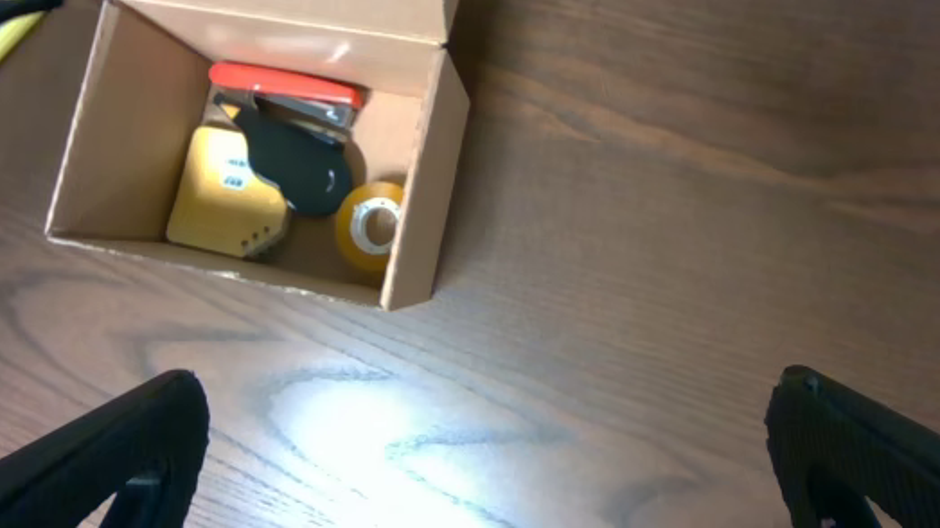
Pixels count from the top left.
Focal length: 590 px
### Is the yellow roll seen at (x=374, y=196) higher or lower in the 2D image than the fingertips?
Higher.

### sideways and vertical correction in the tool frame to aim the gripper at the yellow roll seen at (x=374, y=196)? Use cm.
Left: 6.8 centimeters / down: 7.8 centimeters.

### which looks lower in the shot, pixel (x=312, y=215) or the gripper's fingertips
The gripper's fingertips.

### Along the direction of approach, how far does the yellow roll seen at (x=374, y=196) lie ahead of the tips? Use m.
0.263 meters.

